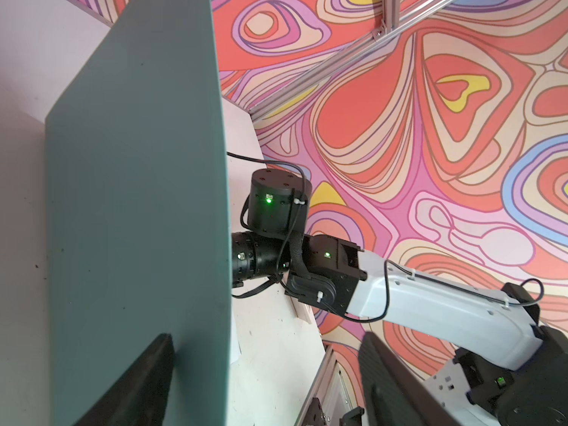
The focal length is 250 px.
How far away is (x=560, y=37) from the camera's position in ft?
1.951

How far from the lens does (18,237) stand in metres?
0.206

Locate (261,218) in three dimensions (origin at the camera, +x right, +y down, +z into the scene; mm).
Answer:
(-27, 6, 287)

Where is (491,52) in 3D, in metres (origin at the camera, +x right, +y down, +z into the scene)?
(0.487, -0.357, 0.638)

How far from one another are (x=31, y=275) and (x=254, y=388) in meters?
0.354

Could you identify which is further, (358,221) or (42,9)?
(358,221)

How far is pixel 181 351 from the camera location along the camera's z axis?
0.093 m

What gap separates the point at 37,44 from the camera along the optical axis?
269 millimetres

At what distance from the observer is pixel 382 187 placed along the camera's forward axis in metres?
0.730

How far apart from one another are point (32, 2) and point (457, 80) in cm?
83.3

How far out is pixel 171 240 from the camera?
0.338ft

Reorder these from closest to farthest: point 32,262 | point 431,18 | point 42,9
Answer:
point 32,262 → point 42,9 → point 431,18

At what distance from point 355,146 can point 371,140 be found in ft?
0.146

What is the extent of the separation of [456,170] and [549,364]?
19.20 inches

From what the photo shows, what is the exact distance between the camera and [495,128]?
25.09 inches

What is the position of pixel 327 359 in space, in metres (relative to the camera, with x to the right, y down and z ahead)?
(0.116, 0.380, 0.733)

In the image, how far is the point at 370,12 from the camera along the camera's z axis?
64.8 centimetres

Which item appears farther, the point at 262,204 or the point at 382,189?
the point at 382,189

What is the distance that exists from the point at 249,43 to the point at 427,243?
642 mm

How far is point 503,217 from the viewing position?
63.6 cm

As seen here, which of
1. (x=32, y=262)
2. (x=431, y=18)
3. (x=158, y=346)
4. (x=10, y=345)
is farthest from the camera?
(x=431, y=18)

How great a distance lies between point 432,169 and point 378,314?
51.3cm

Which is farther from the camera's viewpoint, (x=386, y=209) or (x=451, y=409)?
(x=386, y=209)
